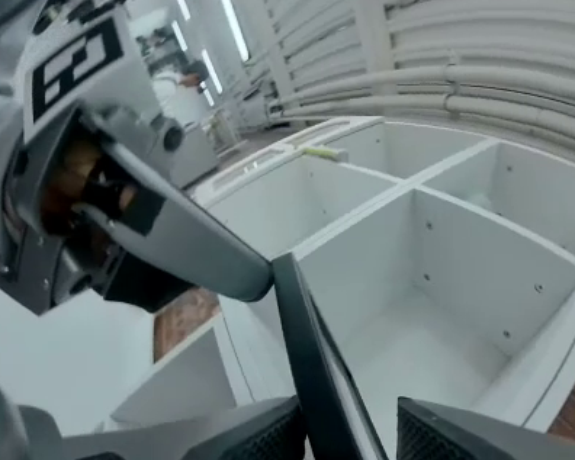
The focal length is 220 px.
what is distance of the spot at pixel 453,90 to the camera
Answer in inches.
Roughly 35.8 inches.
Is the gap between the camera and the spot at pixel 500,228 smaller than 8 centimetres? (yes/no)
No.
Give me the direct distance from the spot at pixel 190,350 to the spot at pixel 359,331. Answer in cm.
I get 31.3 centimetres.
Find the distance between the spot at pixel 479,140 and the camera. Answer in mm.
Looks like 401 millimetres.
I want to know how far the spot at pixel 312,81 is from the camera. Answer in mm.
Estimated at 2619 millimetres.
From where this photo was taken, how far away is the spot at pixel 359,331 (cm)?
Looks like 39.6 centimetres.
